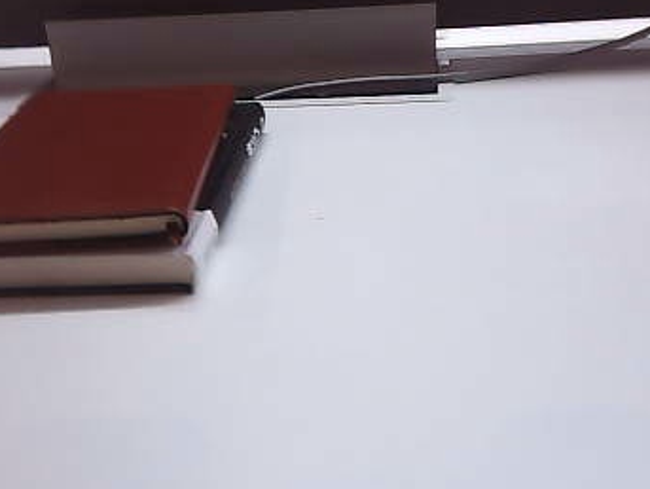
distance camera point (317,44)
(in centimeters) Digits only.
80.7
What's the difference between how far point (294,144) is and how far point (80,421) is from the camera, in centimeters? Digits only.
27.5
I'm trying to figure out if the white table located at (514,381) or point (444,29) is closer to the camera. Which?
white table located at (514,381)
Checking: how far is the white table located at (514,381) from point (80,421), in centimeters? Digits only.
18.9
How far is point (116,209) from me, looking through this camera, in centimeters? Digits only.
45.8
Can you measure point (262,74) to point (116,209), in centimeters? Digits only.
39.5
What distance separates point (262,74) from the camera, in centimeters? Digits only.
82.3
